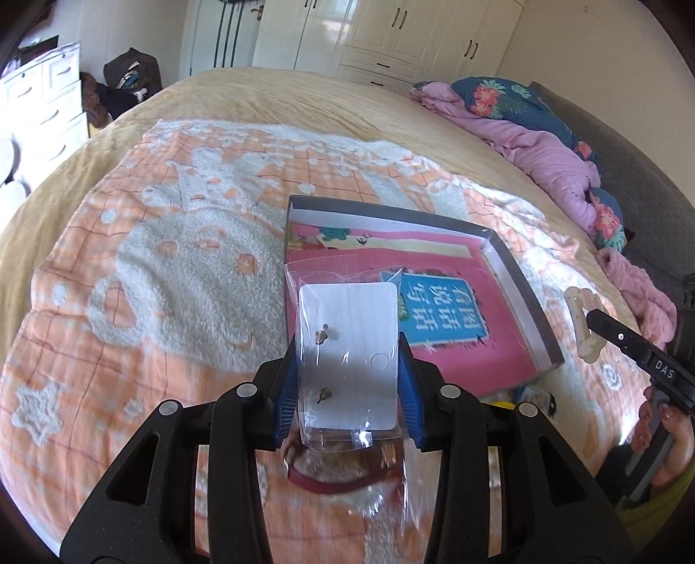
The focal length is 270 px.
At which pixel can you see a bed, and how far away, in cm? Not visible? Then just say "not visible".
(303, 100), 69.9 cm
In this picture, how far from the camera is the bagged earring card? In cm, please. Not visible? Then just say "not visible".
Its depth is about 10.1 cm.
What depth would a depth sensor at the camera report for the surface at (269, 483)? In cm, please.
I'd say 13.1 cm.
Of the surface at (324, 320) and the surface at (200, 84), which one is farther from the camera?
The surface at (200, 84).
